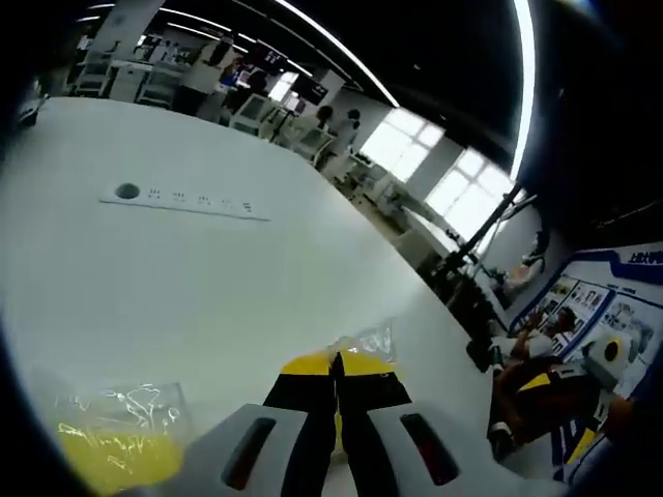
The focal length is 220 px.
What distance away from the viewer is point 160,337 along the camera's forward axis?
0.409 feet

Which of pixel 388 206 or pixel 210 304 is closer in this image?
pixel 210 304

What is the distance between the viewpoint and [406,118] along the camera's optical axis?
4.622 m

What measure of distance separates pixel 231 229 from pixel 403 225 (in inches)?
185.39

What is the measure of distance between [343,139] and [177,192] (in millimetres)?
3430

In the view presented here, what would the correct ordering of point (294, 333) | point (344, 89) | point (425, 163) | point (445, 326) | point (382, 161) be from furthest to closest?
1. point (344, 89)
2. point (382, 161)
3. point (425, 163)
4. point (445, 326)
5. point (294, 333)

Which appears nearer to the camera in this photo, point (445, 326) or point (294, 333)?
point (294, 333)

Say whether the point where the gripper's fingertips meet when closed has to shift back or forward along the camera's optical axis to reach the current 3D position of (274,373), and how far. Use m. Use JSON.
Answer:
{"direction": "forward", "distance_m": 0.047}

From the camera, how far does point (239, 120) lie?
6.604 ft

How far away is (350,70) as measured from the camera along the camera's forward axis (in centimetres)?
447.6

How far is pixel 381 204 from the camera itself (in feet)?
16.349

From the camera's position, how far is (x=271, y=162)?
25.76 inches

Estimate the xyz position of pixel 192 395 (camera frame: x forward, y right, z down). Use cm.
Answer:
(10.9, -10.6, 10.8)

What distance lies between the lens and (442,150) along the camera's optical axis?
4.170 metres

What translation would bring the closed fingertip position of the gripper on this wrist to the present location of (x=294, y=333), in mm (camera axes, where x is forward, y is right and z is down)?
(98, -42, 42)

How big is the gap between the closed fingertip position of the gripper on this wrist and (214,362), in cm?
10.8

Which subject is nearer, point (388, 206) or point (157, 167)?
point (157, 167)

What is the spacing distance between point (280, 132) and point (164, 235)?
349.5 cm

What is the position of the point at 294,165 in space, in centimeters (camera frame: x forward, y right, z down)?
(79.1, -15.7, -32.1)

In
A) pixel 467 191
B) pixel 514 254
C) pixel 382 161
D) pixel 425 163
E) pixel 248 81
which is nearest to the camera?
pixel 248 81

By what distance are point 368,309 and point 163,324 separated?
29.2cm

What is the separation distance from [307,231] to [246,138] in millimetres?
559

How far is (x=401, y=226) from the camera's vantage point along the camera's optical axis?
15.405 feet

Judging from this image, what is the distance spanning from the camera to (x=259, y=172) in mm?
524

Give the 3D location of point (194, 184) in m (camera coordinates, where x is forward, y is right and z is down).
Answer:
(0.307, -0.241, -0.109)

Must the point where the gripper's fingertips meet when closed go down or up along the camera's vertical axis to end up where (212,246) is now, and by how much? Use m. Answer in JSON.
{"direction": "up", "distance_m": 0.053}

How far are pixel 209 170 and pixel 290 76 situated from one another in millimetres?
6555
